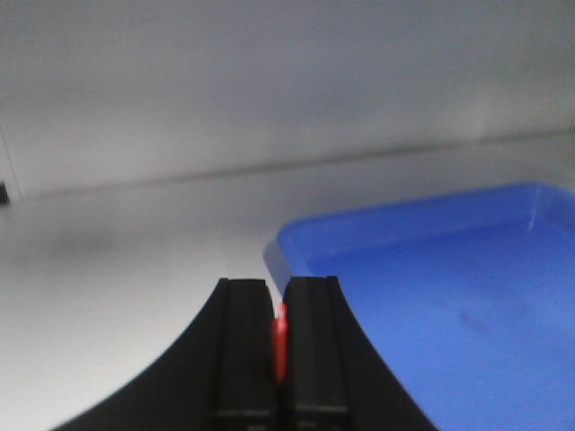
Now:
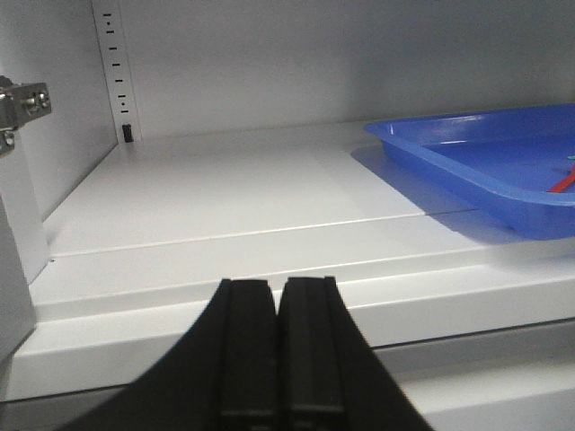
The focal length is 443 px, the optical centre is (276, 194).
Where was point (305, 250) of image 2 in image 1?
out of view
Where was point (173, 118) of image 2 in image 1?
[56, 173]
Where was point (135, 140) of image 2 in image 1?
[11, 199]
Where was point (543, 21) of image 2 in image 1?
[457, 73]
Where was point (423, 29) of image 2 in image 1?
[340, 79]
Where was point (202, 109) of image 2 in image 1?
[92, 163]
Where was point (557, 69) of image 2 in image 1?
[465, 118]
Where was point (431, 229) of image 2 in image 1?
out of view
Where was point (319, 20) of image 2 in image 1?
[229, 67]
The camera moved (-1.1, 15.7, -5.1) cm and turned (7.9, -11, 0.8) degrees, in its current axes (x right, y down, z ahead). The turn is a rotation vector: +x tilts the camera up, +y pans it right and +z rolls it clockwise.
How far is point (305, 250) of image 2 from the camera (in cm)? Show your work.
Same point in image 1: out of view, so can't triangulate
Estimated depth ≈ 25.2 cm
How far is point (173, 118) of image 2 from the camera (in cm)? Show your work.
Same point in image 1: (56, 173)
Lens distortion: small
Without the rotation = (56, 173) rotated by (-7.9, 11, -0.8) degrees = (154, 236)
Shift in y = 236 − 118 = 118 px
Pixels from centre = 236 − 194 = 42 px
Depth = (focal length × move down − pixels from centre × move ahead) / shift = (443 × 15.7 − 42 × (-5.1)) / 118 = (6955.1 − (-214.2)) / 118 = 7169.3 / 118 = 60.8 cm
